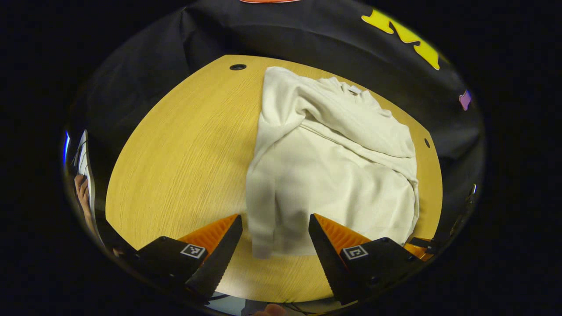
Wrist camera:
Prompt: Tell me the distance from the viewpoint to the spot at (295, 109). In centimeters, please. Digits only.
Response: 22

Prompt: From this vantage point, how far off is the spot at (297, 117)? In centimeters, please. Digits only.
Response: 23

Prompt: Check whether the spot at (330, 249) lies at a greater depth than the spot at (328, 59).
Response: no

